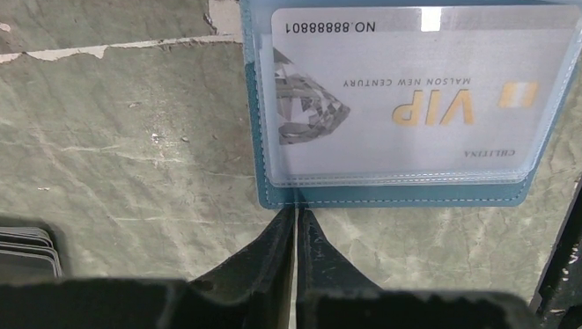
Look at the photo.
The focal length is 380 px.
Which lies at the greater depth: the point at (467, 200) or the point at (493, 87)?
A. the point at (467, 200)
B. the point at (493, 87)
A. the point at (467, 200)
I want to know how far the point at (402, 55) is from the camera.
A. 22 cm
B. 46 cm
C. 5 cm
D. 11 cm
D. 11 cm
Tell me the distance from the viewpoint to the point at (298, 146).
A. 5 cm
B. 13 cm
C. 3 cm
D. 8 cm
B. 13 cm
